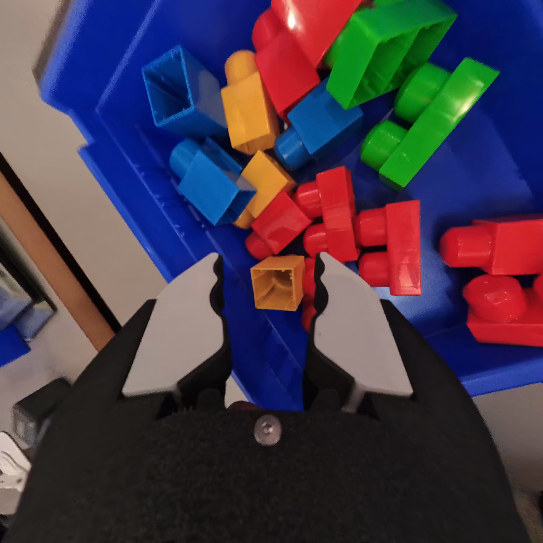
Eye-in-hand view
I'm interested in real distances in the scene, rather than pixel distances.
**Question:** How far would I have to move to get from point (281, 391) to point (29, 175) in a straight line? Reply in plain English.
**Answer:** As the crow flies, point (281, 391) to point (29, 175) is 408 mm.

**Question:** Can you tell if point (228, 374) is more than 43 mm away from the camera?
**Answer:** Yes.

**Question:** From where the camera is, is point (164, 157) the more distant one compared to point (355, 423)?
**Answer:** Yes.

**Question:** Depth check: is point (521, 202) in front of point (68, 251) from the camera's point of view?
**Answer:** Yes.

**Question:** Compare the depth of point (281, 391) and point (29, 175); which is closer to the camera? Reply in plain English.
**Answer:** In the depth comparison of point (281, 391) and point (29, 175), the closer one is point (281, 391).

